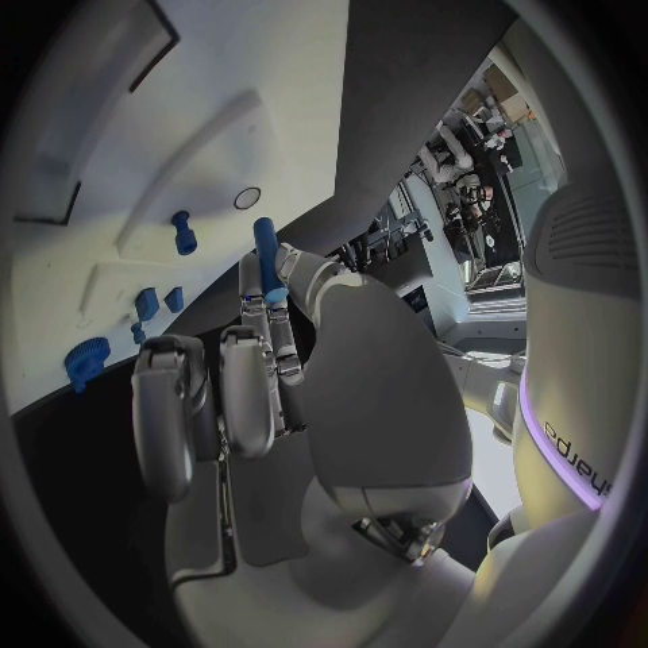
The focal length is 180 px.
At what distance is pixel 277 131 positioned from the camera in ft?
0.28

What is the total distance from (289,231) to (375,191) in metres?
0.17

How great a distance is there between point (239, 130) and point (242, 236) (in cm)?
11.0

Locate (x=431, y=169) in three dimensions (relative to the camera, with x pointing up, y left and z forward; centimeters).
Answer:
(149.7, -136.6, 165.8)

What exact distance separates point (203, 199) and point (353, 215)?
32.2 cm

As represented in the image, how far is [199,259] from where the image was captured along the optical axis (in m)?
0.15

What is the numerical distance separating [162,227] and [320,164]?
13.3cm

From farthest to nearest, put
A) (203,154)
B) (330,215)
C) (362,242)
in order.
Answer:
(362,242) → (330,215) → (203,154)

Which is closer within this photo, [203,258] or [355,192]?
[203,258]

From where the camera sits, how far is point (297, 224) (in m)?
0.25

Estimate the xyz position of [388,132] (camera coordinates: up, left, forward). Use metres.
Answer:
(0.157, -0.072, 0.141)

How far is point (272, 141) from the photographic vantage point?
88 millimetres

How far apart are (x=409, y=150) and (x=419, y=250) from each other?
4.273 feet

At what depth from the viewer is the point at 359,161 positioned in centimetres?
17.3

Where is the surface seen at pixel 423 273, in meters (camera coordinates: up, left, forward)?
(0.318, -0.831, 1.290)

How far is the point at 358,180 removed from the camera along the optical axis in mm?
217

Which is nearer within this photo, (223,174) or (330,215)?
(223,174)

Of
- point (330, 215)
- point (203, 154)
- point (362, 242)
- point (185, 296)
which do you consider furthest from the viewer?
point (362, 242)

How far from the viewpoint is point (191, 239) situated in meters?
0.09

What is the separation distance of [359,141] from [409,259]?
1.36 meters

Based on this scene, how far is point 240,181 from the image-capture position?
0.330 feet

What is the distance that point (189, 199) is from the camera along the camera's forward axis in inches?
3.23

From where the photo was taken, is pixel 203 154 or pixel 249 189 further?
pixel 249 189
